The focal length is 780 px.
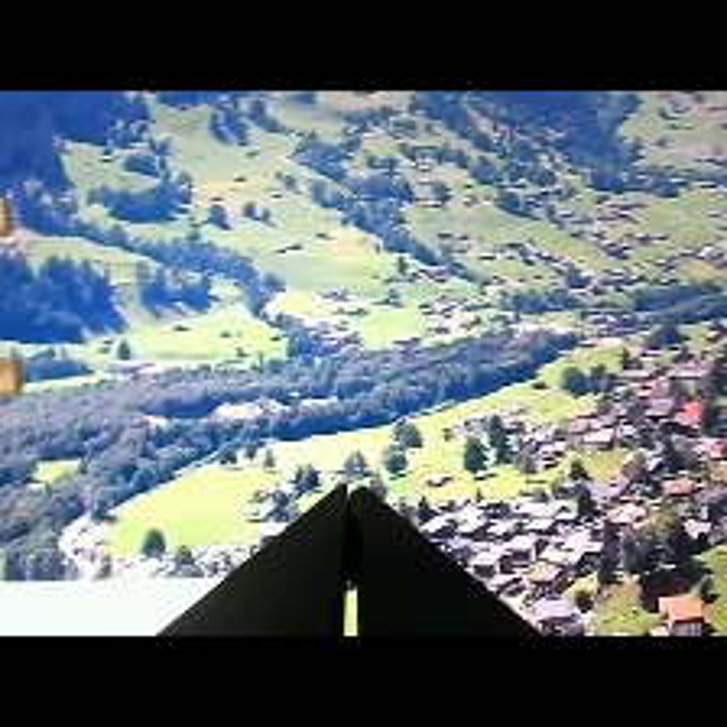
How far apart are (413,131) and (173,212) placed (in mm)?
164

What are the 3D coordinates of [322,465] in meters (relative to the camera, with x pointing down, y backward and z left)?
(0.053, -0.464, 0.010)

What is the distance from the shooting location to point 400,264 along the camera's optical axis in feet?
1.611

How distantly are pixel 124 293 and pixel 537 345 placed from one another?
0.256 metres

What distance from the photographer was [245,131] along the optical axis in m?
0.503

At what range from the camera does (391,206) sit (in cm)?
50.0

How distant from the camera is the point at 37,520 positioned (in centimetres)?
45.0

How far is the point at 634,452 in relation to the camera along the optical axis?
474 mm

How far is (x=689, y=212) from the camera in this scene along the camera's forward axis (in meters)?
0.508

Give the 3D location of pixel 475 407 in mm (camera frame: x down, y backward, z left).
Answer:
(19, -475, -83)

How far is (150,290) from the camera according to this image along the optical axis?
1.565 ft

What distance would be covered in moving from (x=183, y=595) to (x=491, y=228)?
294 millimetres

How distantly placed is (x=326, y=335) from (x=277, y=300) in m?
0.037

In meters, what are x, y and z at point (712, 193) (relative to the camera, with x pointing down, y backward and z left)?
(-0.121, -0.512, -0.245)

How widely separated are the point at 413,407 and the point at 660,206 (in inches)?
8.36

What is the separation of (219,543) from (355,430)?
104 millimetres

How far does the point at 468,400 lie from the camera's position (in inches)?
18.74

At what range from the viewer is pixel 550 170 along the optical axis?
50.9 centimetres
